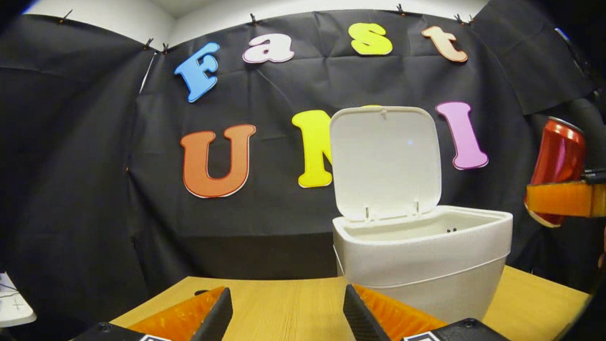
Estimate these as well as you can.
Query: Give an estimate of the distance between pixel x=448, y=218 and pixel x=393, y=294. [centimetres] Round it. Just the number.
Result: 21
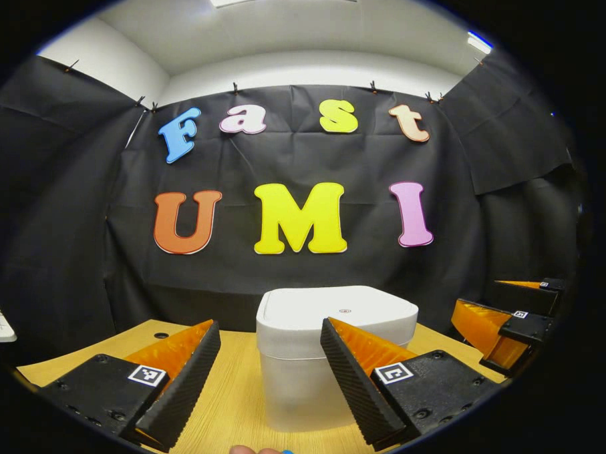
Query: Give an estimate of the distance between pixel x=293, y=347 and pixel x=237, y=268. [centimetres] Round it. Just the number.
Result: 58
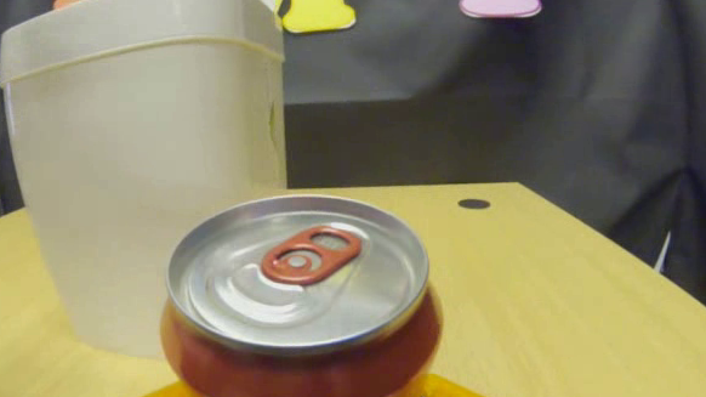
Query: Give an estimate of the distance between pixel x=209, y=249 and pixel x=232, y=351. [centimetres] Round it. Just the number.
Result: 3
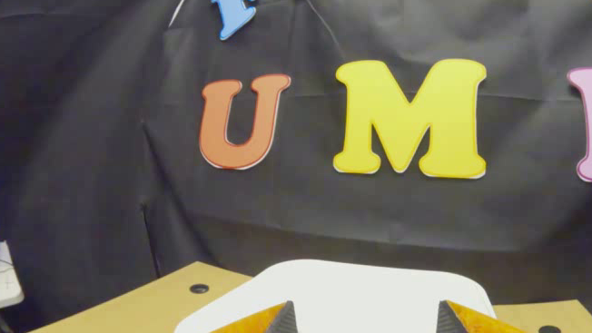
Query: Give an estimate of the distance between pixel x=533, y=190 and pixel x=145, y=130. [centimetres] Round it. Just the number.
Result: 121
